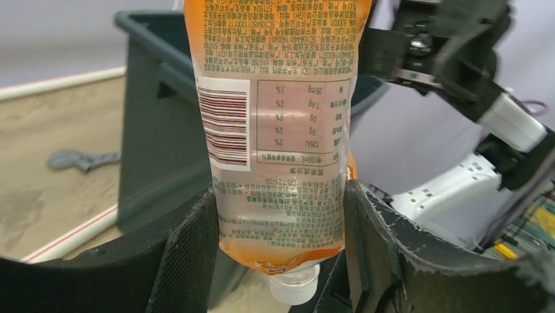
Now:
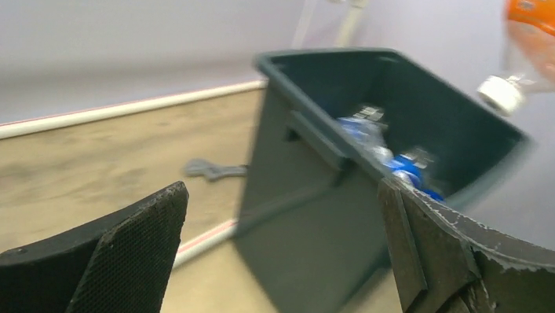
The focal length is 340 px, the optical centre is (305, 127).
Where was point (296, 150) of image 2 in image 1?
[171, 107]
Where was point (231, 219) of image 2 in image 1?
[113, 206]
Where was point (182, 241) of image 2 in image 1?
[55, 237]
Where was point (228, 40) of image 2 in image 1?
[89, 19]
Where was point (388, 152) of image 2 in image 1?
hidden
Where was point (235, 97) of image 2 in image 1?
[106, 84]
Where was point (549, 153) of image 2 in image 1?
[408, 104]
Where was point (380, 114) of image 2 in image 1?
hidden
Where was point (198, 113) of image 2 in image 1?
[61, 103]
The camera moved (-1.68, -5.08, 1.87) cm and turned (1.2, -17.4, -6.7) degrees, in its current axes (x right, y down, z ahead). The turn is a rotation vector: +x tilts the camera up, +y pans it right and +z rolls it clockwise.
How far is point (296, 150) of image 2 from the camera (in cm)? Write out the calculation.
Match in image 1: (171, 107)
Lens distortion: small
Corrected for the turn = (171, 107) rotated by (-1.2, 17.4, 6.7) degrees = (283, 107)
Shift in y = 107 - 150 = -43 px
Pixels from centre = 107 - 127 = -20 px
Depth = (focal length * move down - pixels from centre * move ahead) / shift = (340 * (-5.08) - (-20) * 1.87) / (-43) = (-1727.2 - (-37.4)) / (-43) = -1689.8 / (-43) = 39.3 cm
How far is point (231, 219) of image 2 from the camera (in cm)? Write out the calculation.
Match in image 1: (113, 206)
Lens distortion: small
Corrected for the turn = (113, 206) rotated by (-1.2, 17.4, 6.7) degrees = (225, 189)
Shift in y = 189 - 219 = -30 px
Pixels from centre = 189 - 127 = 62 px
Depth = (focal length * move down - pixels from centre * move ahead) / shift = (340 * (-5.08) - 62 * 1.87) / (-30) = (-1727.2 - 115.94) / (-30) = -1843.14 / (-30) = 61.4 cm
